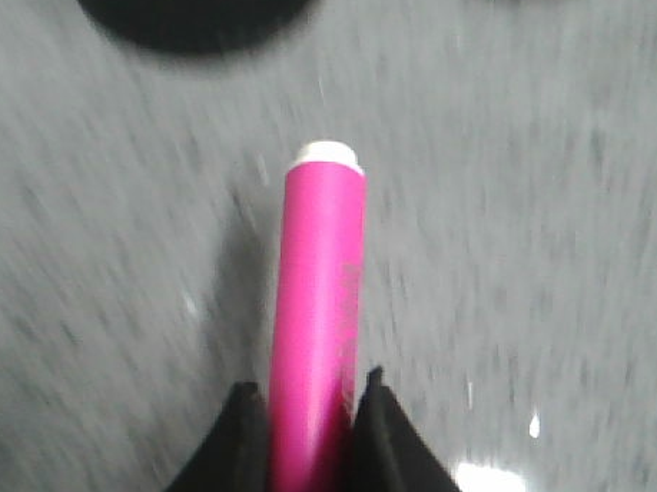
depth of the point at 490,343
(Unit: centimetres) It's about 19 centimetres away.
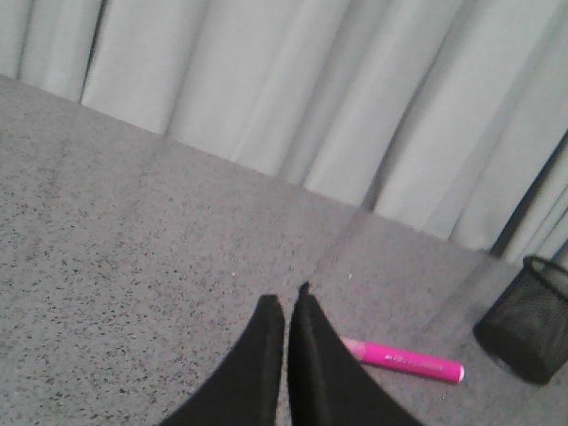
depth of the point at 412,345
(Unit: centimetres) It's about 42 centimetres away.
